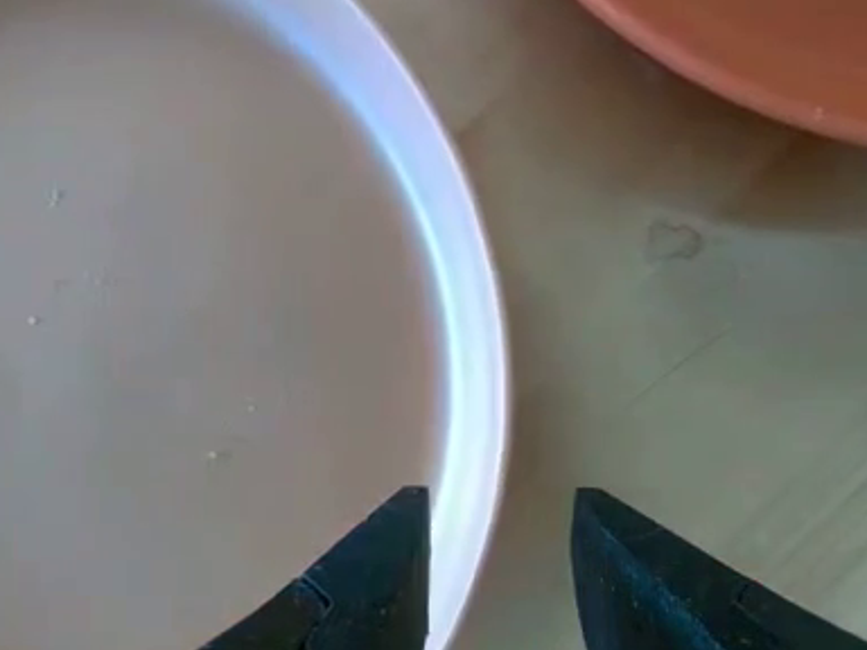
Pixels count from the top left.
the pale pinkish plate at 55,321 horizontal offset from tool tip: left by 8 cm
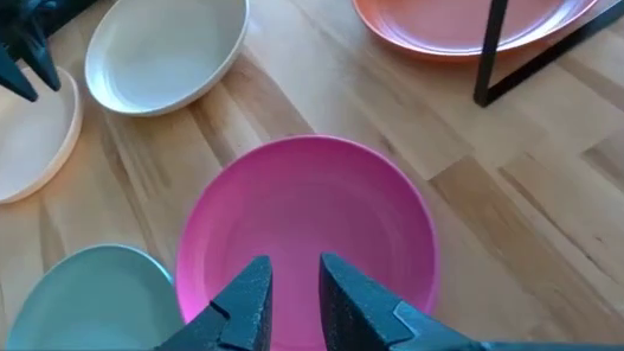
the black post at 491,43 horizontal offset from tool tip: right by 14 cm
